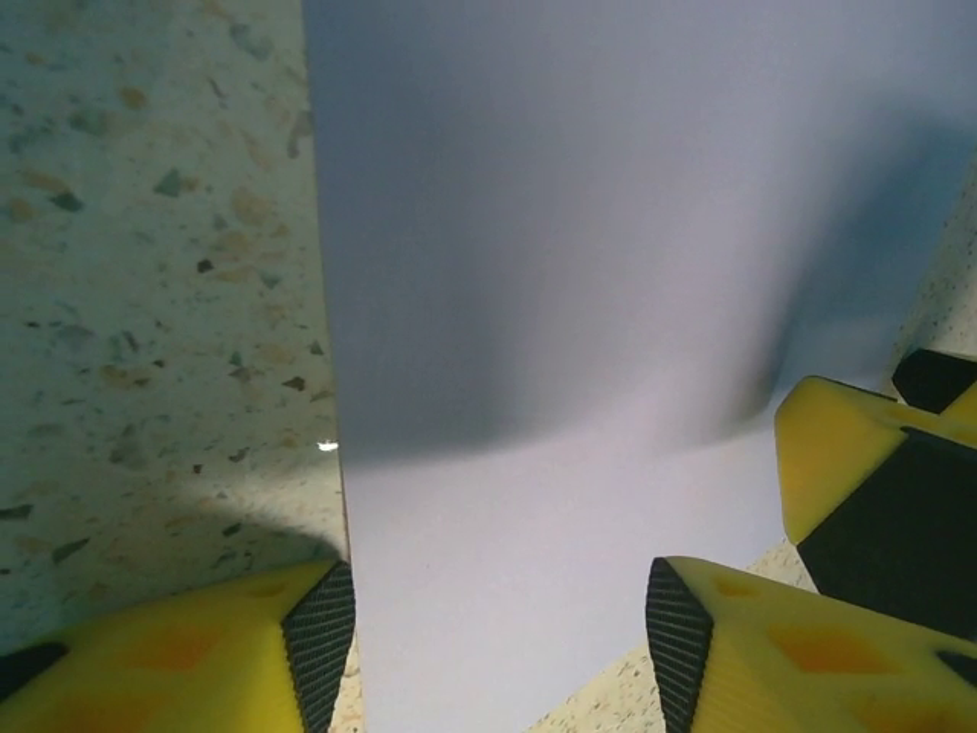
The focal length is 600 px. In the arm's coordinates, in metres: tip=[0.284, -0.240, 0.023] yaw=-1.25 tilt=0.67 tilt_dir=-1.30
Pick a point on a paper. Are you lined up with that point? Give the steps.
Paper: at (580, 275)
Spot straight below the gripper: (446, 533)
Offset right in the image ≈ 0.028 m
Offset up in the image ≈ 0.041 m
Image right, in the arm's axes = (cos(yaw), sin(yaw)) = (cos(-1.25), sin(-1.25)) = (0.315, -0.949)
Image up, in the arm's axes = (-sin(yaw), cos(yaw)) = (0.949, 0.315)
Move = offset right × image right + offset up × image up = 0.028 × (0.315, -0.949) + 0.041 × (0.949, 0.315) = (0.048, -0.014) m
Goal = tip + move = (0.284, -0.240) + (0.048, -0.014) = (0.332, -0.254) m
Distance to move = √(0.048² + (-0.014)²) = 0.050 m
Lined up (within 0.02 m)? 0.050 ≥ 0.02, so no
